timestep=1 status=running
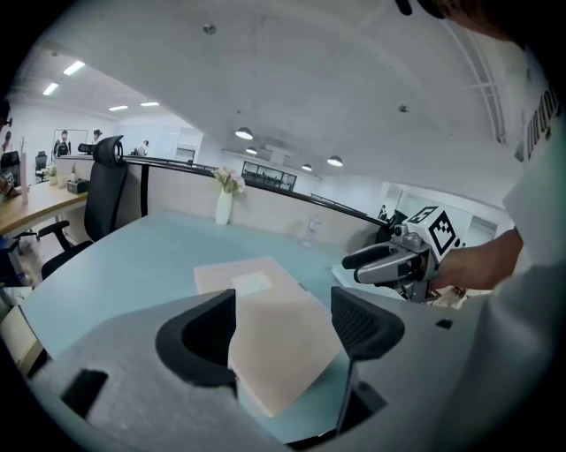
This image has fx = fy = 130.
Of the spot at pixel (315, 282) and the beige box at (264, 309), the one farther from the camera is the spot at pixel (315, 282).
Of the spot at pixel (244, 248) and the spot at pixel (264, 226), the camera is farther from the spot at pixel (264, 226).
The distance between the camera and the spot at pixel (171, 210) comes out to 0.65 m.
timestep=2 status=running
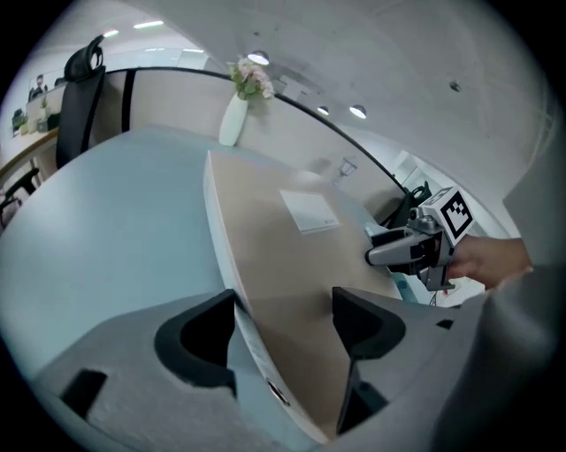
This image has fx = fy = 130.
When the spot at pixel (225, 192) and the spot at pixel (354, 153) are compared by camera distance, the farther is the spot at pixel (354, 153).
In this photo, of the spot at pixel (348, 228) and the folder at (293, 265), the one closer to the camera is the folder at (293, 265).
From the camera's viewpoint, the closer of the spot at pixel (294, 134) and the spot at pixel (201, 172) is the spot at pixel (201, 172).
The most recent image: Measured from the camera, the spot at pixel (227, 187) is 0.10 m away.
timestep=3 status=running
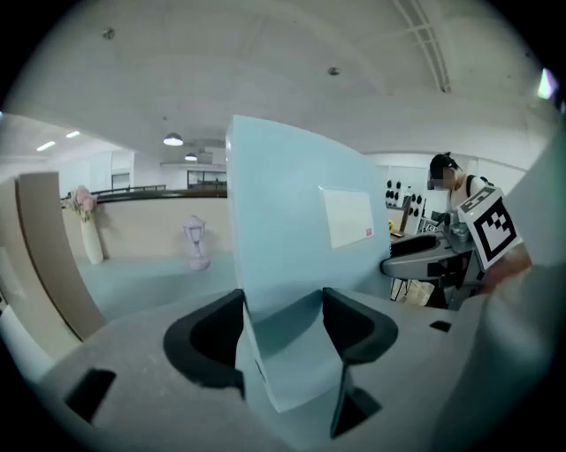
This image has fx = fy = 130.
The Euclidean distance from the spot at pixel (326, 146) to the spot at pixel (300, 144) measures 0.03 m.
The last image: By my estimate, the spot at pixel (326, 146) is 0.12 m from the camera.
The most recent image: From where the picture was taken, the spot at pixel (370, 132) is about 2.29 m away.
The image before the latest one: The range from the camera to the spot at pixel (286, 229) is 0.11 m.
